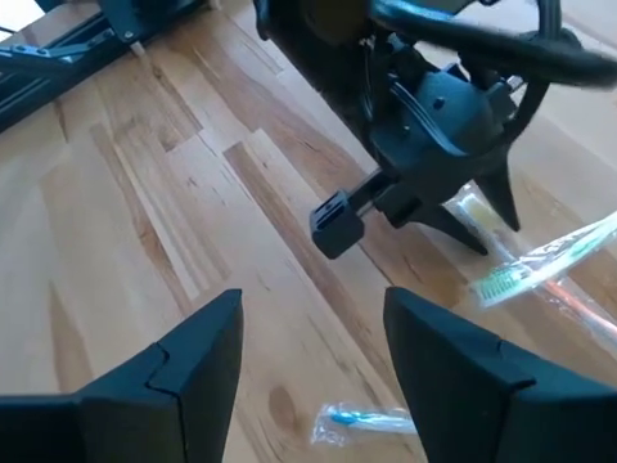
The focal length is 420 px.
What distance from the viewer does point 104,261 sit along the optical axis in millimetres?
358

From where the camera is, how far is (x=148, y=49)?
48.1cm

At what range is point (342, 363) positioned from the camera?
0.281 metres

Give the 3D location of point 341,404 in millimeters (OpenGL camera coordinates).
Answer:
(21, -112, -270)

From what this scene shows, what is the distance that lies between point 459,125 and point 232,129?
252 millimetres

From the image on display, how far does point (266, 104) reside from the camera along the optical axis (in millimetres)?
404

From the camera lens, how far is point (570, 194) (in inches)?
12.00

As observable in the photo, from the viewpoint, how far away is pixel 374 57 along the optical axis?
0.205 m

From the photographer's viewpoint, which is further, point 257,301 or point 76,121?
point 76,121

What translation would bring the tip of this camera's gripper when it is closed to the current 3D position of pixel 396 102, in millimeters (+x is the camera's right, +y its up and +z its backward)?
(43, 86, -111)

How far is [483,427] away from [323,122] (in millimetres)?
339

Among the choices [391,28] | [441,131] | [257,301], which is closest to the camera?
[391,28]

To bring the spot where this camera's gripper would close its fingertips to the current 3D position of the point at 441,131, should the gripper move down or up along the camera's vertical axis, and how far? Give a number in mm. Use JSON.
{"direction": "up", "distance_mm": 66}

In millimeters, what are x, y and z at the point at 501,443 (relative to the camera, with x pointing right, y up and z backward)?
(28, -31, -62)

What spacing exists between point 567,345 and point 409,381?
22.0 centimetres

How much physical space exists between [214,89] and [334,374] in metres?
0.309

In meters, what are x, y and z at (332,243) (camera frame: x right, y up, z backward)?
(0.015, -0.008, -0.274)

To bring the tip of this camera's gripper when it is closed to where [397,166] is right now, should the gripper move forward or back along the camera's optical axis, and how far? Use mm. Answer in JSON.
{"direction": "forward", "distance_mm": 101}

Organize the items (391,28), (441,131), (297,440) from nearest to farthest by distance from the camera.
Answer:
(391,28)
(441,131)
(297,440)

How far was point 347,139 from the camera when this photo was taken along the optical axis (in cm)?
36.6

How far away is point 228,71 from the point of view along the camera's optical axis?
436mm

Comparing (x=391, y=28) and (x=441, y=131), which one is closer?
(x=391, y=28)

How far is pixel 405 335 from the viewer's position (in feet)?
0.305

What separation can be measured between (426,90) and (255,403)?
0.221 m

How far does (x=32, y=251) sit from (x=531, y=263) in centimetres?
42.4

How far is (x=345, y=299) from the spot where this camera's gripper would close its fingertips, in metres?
0.196

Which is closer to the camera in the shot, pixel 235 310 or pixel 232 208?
pixel 235 310
